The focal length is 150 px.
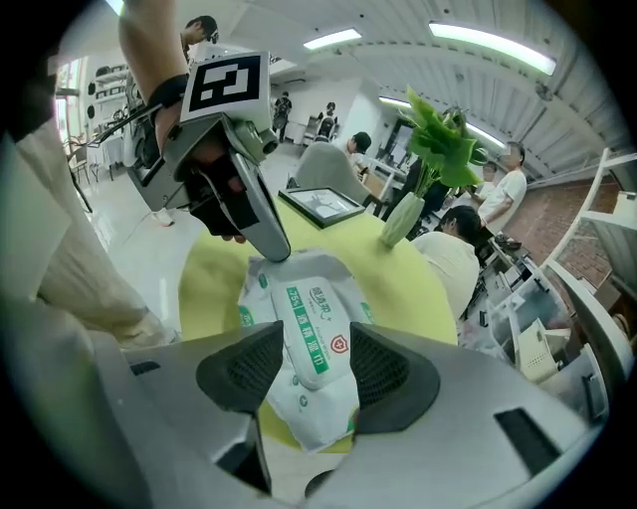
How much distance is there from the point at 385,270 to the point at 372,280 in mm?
48

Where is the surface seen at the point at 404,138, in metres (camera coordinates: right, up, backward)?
(2.902, 3.778, -3.986)

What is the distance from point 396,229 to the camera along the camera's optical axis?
0.294 m

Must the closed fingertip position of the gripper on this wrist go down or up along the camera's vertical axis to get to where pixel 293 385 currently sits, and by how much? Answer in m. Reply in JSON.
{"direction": "down", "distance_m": 0.049}

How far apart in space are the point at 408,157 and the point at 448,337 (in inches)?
160.49

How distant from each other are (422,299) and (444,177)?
0.234 m

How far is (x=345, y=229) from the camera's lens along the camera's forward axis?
0.325 meters

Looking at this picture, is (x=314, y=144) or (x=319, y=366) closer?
(x=319, y=366)

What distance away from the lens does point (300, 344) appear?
109 mm

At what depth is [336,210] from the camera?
0.365 metres

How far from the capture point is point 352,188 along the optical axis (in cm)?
86.0

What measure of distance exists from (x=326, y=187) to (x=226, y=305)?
43.8cm

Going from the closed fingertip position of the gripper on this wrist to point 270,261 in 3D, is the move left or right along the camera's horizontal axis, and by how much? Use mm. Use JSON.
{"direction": "left", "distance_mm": 46}

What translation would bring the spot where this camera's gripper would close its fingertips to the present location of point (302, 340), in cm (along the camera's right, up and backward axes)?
(-0.7, -2.1, -0.5)

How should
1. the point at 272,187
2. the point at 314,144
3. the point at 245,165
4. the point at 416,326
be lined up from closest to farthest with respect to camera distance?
the point at 245,165, the point at 416,326, the point at 314,144, the point at 272,187

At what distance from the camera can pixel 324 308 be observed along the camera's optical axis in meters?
0.139

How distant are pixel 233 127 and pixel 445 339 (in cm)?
39.1

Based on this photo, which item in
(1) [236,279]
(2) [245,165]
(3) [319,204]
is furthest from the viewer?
(3) [319,204]

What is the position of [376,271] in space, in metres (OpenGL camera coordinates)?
(0.103, -0.039, -0.255)

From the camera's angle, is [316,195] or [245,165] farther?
[316,195]

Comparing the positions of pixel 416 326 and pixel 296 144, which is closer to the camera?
pixel 416 326

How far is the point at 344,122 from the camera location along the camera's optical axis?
3499mm

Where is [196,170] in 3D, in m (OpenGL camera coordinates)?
(-0.103, 0.067, -0.097)

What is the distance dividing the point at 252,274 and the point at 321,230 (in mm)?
178

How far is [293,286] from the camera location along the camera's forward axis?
0.146 m

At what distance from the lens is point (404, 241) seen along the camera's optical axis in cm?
38.6

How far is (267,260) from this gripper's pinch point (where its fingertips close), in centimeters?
8.4
